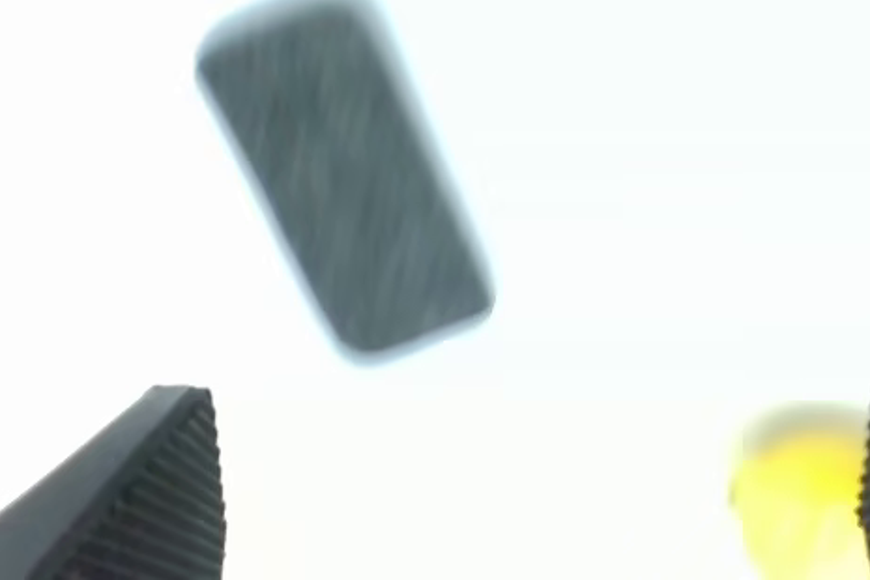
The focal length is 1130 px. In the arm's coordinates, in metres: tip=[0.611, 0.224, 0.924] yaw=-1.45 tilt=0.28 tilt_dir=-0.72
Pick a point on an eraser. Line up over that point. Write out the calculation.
Eraser: at (345, 169)
Where the gripper would land: (378, 99)
Error right in the picture: about -0.009 m
Error up in the picture: about -0.019 m
Picture right, in the arm's axes = (cos(yaw), sin(yaw)) = (cos(-1.45), sin(-1.45)) = (0.121, -0.993)
Picture up, in the arm's axes = (-sin(yaw), cos(yaw)) = (0.993, 0.121)
Move = error right * picture right + error up * picture up = -0.009 * (0.121, -0.993) + (-0.019) * (0.993, 0.121) = (-0.020, 0.007) m
New position = tip + move = (0.611, 0.224) + (-0.020, 0.007) = (0.591, 0.231) m
Length of the move = sqrt((-0.020)^2 + 0.007^2) = 0.021 m
Already lined up (within 0.02 m)? 0.021 >= 0.02, so no
